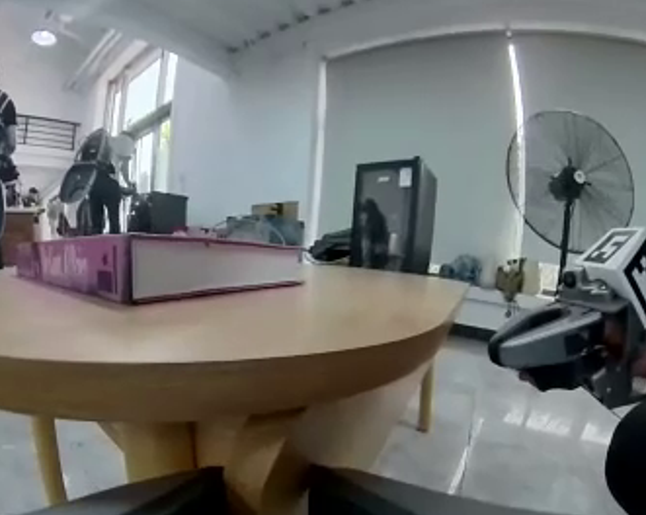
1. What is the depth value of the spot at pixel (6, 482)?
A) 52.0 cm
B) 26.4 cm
B) 26.4 cm
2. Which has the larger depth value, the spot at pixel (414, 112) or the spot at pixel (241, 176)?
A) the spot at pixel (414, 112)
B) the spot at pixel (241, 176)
B) the spot at pixel (241, 176)
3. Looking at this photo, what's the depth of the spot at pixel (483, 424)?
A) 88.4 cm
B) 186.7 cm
A) 88.4 cm
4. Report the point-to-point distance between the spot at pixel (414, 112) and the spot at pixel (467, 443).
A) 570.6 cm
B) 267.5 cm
B) 267.5 cm
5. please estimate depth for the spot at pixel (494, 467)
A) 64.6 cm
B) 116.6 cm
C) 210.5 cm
A) 64.6 cm
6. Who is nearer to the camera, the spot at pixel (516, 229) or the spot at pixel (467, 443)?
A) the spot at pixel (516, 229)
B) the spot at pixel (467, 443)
B) the spot at pixel (467, 443)
